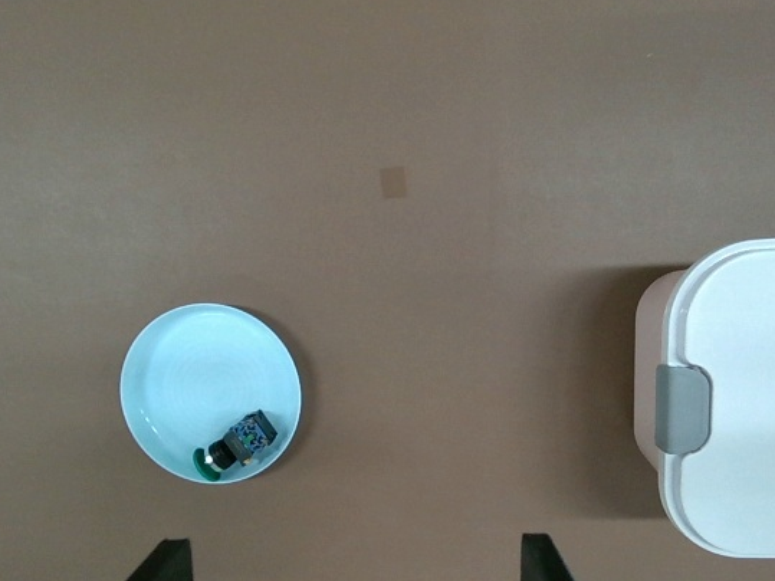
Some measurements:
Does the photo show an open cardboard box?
Nope.
How far is the box beyond where the jaws currently end, along the gripper axis? Use a full sentence.
Counting only the direction the gripper points, the box is ahead of the jaw tips by 0.230 m.
